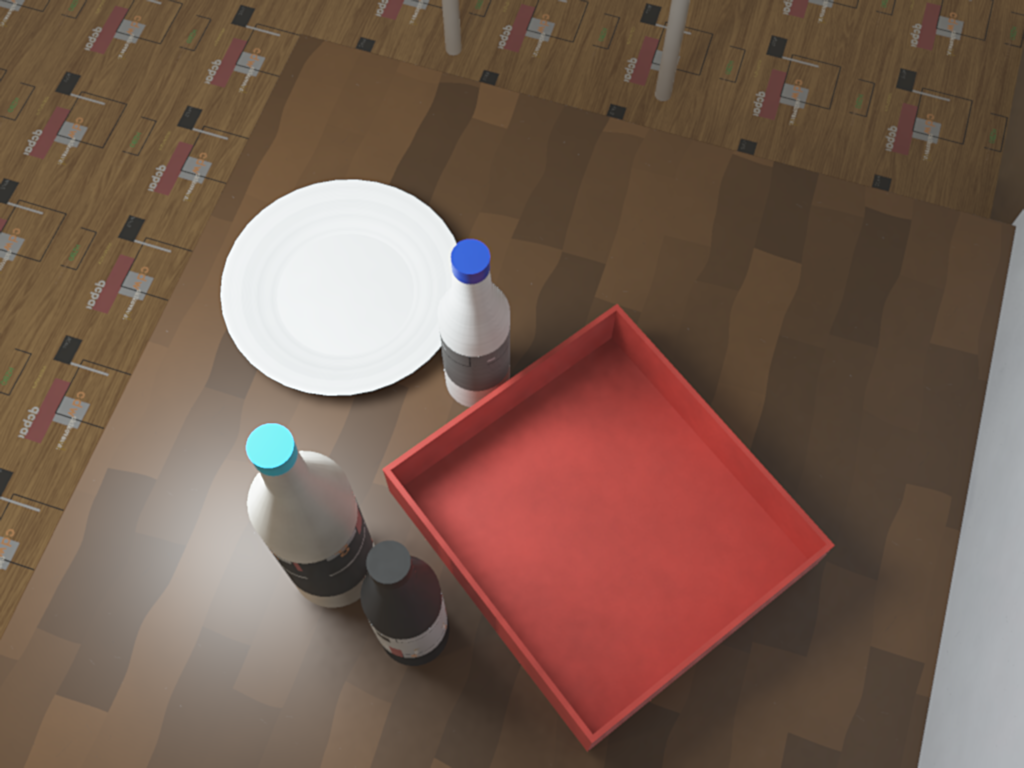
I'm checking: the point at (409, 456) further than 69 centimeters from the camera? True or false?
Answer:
True
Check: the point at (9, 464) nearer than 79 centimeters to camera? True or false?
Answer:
False
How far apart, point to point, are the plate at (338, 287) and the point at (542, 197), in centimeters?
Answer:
22.4 centimeters
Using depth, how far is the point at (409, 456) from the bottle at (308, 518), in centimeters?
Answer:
19.2 centimeters
